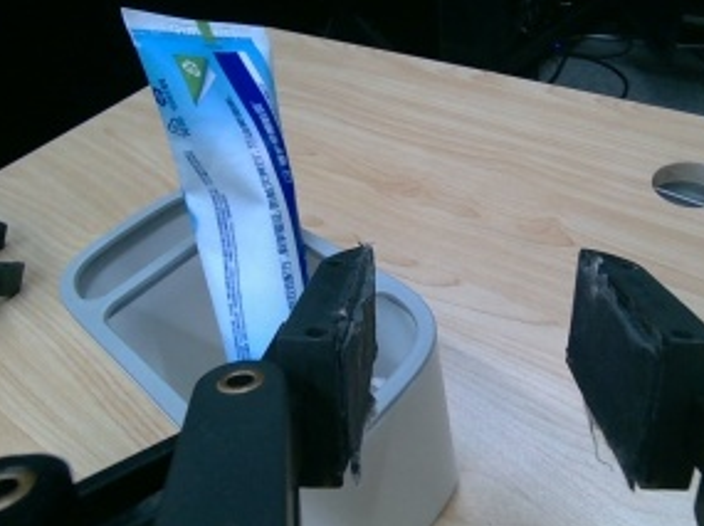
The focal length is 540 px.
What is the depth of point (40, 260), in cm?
40.3
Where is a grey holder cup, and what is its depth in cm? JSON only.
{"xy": [137, 297], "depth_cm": 20.1}
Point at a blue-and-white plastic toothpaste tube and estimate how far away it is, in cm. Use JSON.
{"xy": [203, 58], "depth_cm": 17.7}
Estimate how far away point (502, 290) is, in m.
0.321
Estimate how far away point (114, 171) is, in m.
0.474
